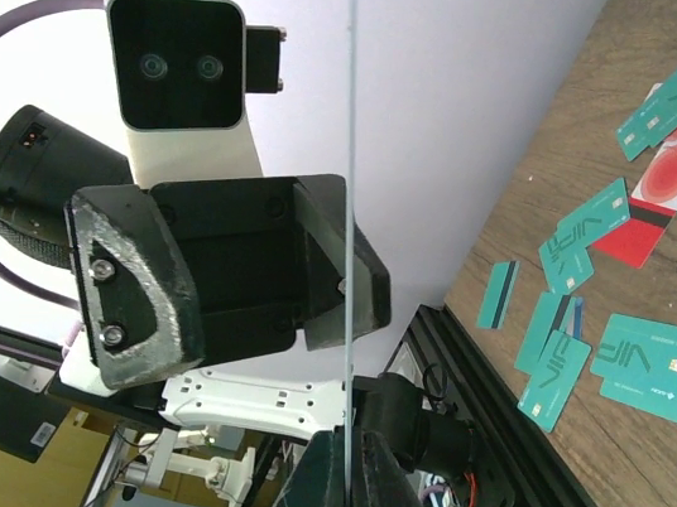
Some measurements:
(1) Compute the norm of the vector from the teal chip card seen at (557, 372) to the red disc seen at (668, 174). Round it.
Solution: 0.20 m.
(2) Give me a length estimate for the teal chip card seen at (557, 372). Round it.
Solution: 0.08 m.
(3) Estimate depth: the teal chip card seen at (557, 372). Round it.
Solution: 0.45 m.
